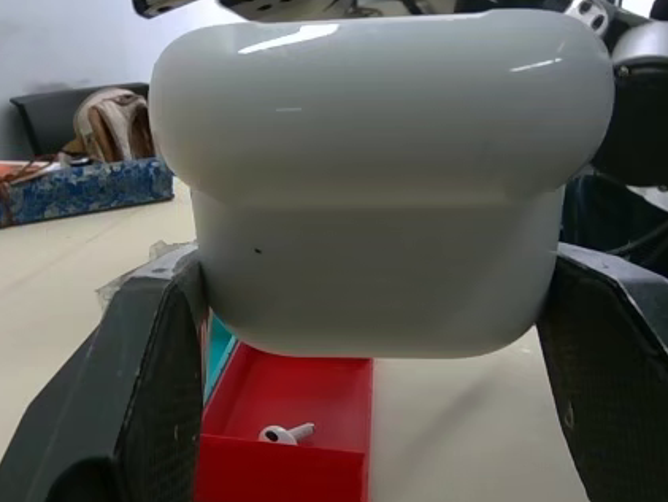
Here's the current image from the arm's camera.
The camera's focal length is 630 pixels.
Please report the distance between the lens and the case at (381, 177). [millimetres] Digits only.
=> 76
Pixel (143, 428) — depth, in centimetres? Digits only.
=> 6.3
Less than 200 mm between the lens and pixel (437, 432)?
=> No.
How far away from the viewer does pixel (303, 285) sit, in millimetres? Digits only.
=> 89
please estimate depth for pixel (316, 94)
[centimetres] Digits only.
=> 7.3
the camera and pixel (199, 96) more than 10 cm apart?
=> No.
